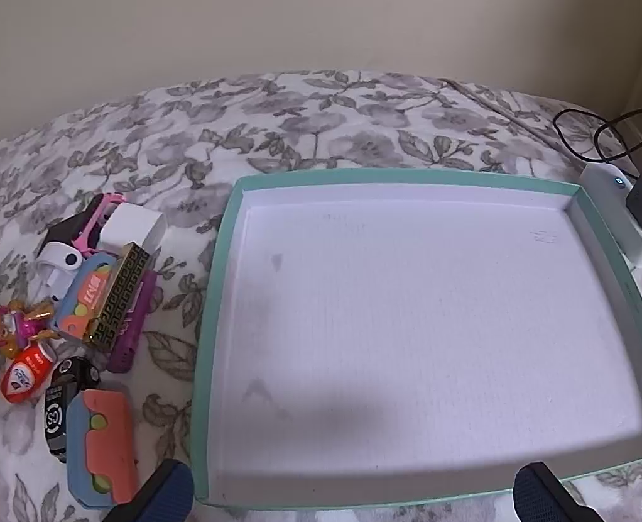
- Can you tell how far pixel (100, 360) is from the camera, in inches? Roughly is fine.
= 9
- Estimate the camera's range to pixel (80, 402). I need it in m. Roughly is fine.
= 0.18
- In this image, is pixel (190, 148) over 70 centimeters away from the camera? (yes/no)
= no
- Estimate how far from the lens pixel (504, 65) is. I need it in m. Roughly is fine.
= 0.47
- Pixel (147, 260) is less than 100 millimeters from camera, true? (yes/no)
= no
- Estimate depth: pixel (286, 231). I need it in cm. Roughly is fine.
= 29
